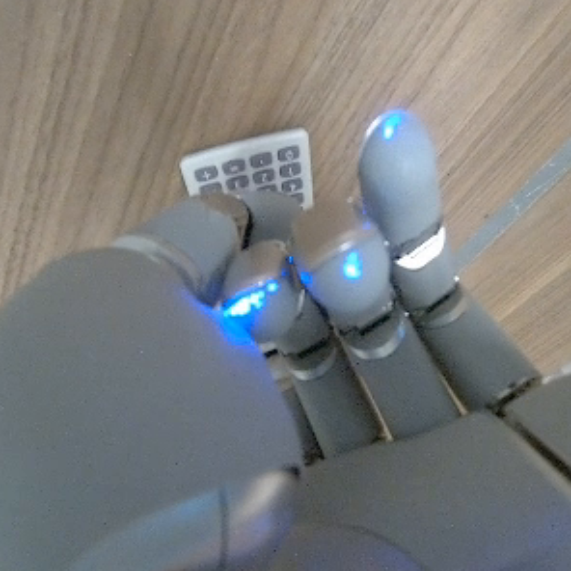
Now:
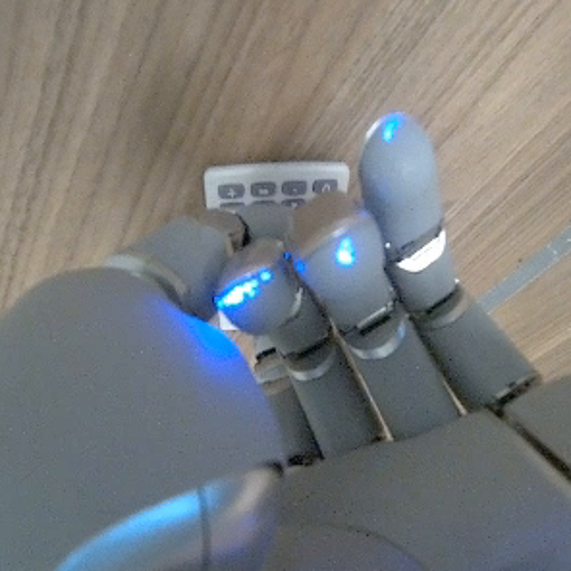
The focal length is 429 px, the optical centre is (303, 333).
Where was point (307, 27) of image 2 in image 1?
[280, 10]
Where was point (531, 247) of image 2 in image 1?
[495, 203]
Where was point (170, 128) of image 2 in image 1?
[165, 107]
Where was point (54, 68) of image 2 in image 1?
[62, 57]
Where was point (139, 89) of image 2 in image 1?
[136, 73]
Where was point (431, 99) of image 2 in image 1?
[393, 68]
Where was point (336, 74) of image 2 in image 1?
[308, 50]
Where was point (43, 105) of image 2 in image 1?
[52, 91]
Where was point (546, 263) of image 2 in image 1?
[510, 218]
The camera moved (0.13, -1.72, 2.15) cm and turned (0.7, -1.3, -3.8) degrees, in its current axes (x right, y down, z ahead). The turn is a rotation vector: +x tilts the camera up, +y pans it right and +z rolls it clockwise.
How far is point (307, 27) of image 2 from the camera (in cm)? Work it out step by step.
Match in image 1: (280, 10)
Lens distortion: small, but non-square pixels can throw off triangulation
Depth ~ 13.5 cm
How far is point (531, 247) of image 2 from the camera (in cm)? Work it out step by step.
Match in image 1: (495, 203)
Lens distortion: small, but non-square pixels can throw off triangulation
Depth ~ 23.3 cm
